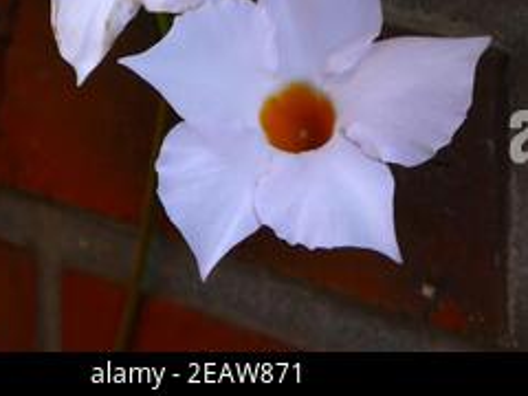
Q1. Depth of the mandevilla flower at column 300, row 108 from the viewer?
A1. The mandevilla flower at column 300, row 108 lies at roughly 578 millimetres from the camera.

